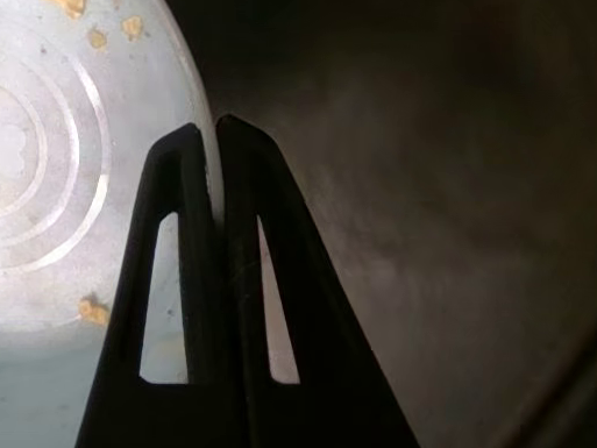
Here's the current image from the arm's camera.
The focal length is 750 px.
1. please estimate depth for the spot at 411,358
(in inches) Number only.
9.3
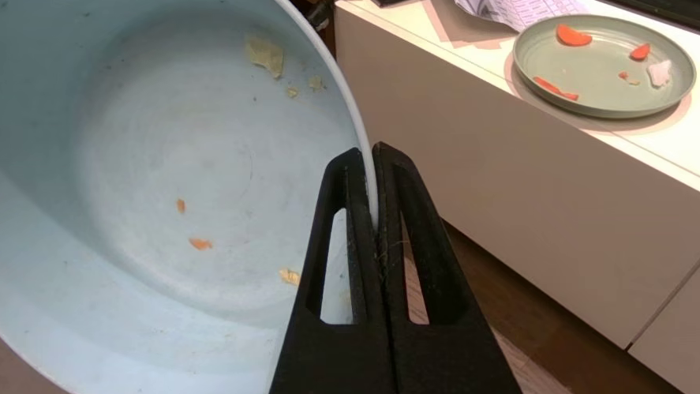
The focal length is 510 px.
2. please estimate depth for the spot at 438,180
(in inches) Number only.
32.8
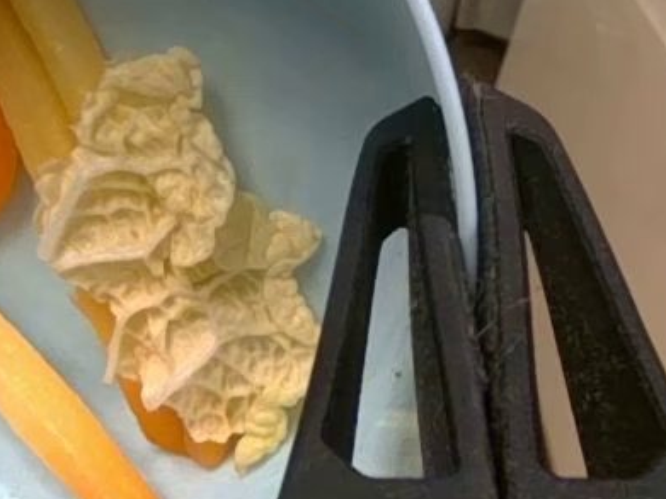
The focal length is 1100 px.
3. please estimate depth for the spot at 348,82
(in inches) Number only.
6.3
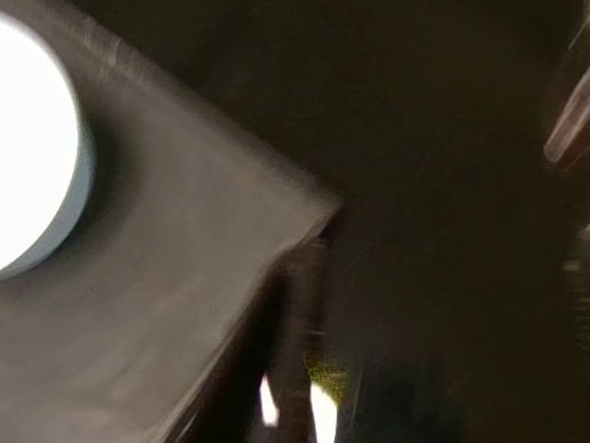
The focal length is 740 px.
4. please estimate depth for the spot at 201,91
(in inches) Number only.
14.7
